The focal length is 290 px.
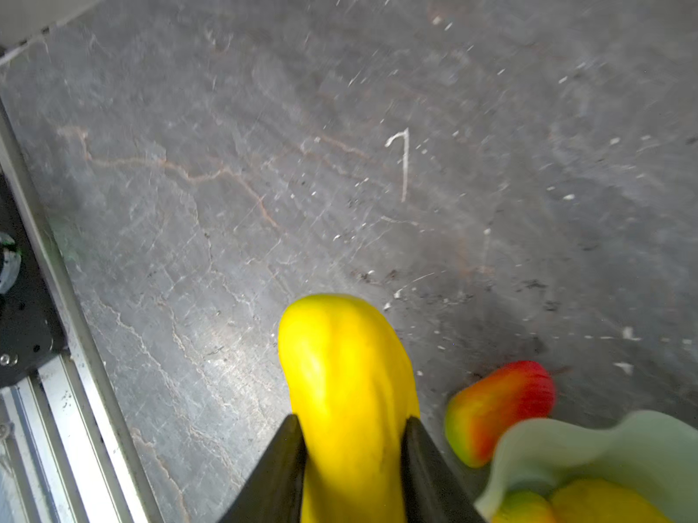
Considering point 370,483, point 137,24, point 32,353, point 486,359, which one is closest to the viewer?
point 370,483

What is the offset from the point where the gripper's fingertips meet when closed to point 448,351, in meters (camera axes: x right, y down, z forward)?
(0.078, 0.018, 0.138)

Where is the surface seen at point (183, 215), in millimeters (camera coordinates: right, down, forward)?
(-155, -40, 281)

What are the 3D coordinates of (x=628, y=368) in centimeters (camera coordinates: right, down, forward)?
(21.4, 7.7, 21.9)

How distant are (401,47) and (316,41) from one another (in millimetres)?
91

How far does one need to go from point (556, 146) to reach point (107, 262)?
42.4cm

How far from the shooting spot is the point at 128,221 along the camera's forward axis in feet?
0.935

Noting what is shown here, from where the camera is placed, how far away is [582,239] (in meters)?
0.243

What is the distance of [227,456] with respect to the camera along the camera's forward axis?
0.230 m

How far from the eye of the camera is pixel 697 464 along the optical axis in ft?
0.519

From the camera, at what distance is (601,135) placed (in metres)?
0.263

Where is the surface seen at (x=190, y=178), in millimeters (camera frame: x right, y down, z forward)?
(-153, -75, 289)

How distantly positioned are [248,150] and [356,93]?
119 mm

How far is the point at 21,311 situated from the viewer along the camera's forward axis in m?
0.262

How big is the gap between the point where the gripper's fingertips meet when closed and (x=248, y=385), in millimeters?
173

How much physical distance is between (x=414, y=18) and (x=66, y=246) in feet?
1.338

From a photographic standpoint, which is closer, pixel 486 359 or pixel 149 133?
pixel 486 359

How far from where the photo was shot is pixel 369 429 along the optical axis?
77mm

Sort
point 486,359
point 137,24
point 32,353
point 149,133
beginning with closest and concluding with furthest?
point 486,359
point 32,353
point 149,133
point 137,24

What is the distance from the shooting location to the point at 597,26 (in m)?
0.290

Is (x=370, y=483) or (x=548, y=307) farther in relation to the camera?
(x=548, y=307)

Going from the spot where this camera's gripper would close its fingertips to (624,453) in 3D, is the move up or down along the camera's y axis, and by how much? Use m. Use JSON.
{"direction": "down", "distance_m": 0.057}

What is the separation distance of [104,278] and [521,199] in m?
0.381

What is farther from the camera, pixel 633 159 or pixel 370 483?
pixel 633 159

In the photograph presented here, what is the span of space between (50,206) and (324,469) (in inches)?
14.79

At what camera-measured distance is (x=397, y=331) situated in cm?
23.9

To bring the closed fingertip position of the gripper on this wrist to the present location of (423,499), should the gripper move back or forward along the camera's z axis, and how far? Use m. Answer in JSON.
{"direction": "back", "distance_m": 0.029}
